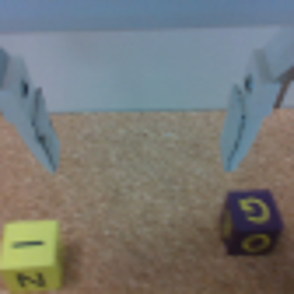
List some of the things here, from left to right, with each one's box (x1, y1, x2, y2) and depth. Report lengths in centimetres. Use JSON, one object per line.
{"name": "yellow cube", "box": [0, 220, 63, 290], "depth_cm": 23.5}
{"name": "purple cube", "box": [220, 189, 284, 256], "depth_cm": 26.0}

